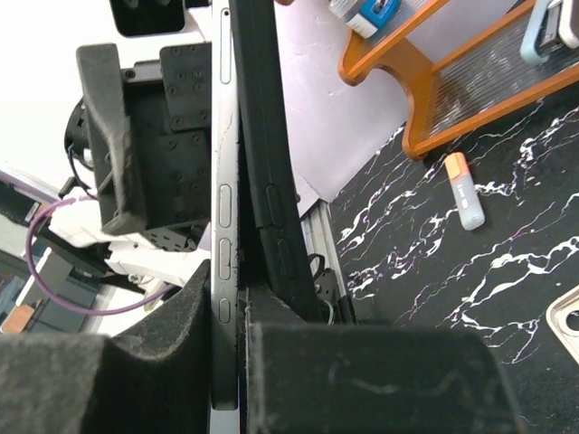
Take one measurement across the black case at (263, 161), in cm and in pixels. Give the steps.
Physical span ≈ 1.2 cm
Edges: (247, 164), (289, 158)
Span in the image = √((289 - 247)² + (164 - 158)²) = 42 px
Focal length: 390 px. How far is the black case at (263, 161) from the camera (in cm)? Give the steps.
Depth = focal length × physical span / span in the image = 390 × 1.2 / 42 = 11.1 cm
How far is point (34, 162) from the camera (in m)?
0.752
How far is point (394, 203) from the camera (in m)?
0.565
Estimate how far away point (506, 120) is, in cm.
45.7
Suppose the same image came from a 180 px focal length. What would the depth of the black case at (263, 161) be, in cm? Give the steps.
Depth = focal length × physical span / span in the image = 180 × 1.2 / 42 = 5.1 cm
